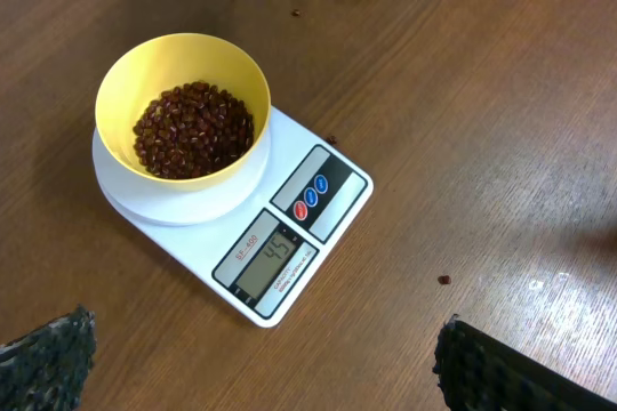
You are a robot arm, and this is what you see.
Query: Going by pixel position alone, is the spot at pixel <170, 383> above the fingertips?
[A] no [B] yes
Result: [A] no
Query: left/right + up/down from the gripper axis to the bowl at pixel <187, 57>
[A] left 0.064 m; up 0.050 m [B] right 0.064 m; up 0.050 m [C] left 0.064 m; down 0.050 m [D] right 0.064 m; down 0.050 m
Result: [A] left 0.064 m; up 0.050 m
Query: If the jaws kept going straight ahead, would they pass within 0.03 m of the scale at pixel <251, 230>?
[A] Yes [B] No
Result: [B] No
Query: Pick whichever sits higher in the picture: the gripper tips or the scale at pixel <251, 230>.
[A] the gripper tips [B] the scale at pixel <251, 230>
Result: [B] the scale at pixel <251, 230>
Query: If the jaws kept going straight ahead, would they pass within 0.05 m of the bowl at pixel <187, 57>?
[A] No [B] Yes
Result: [A] No
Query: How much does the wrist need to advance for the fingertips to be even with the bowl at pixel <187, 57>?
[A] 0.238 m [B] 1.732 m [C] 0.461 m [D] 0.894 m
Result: [A] 0.238 m
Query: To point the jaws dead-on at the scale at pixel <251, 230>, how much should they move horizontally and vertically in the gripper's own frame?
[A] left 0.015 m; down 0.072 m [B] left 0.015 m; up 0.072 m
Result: [A] left 0.015 m; down 0.072 m
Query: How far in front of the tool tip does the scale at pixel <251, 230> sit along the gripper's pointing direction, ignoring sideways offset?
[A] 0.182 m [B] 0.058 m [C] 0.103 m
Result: [A] 0.182 m
